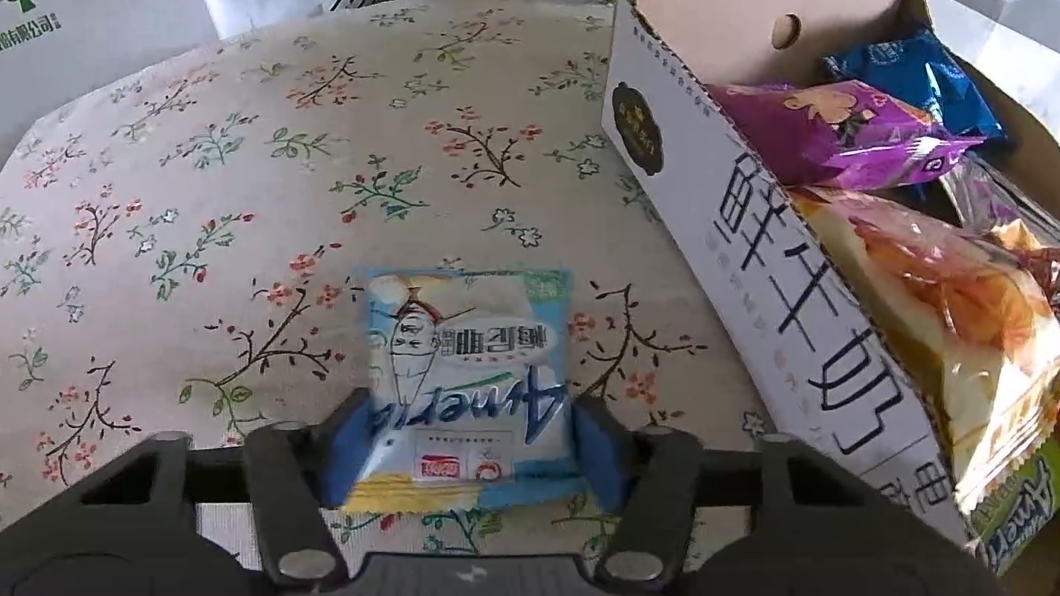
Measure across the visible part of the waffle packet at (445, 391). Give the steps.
Actual span: about 4.8 cm
Edges: (371, 391), (567, 391)
Span in the image = 567 - 371 = 196 px
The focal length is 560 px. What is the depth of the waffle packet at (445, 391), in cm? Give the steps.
Distance = focal length * actual span / span in the image = 560 * 4.8 / 196 = 13.7 cm
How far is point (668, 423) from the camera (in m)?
0.16
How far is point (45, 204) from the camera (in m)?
0.25
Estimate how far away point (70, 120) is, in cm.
31.4
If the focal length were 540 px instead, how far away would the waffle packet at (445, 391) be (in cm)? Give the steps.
Distance = focal length * actual span / span in the image = 540 * 4.8 / 196 = 13.2 cm
